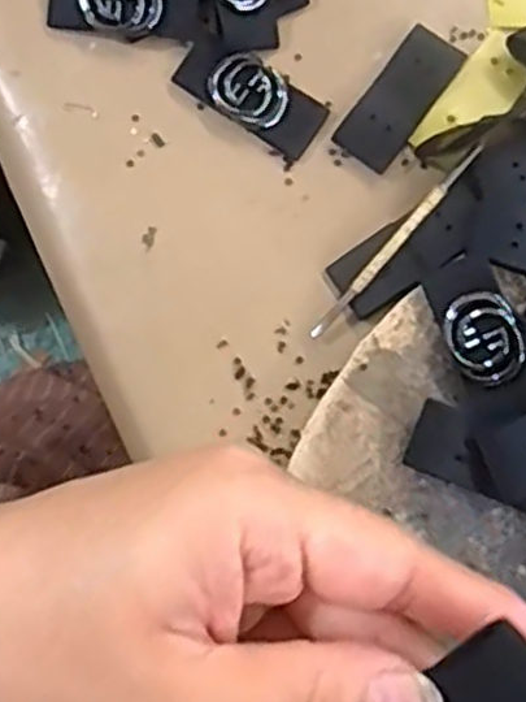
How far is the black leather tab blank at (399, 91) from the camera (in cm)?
35.5
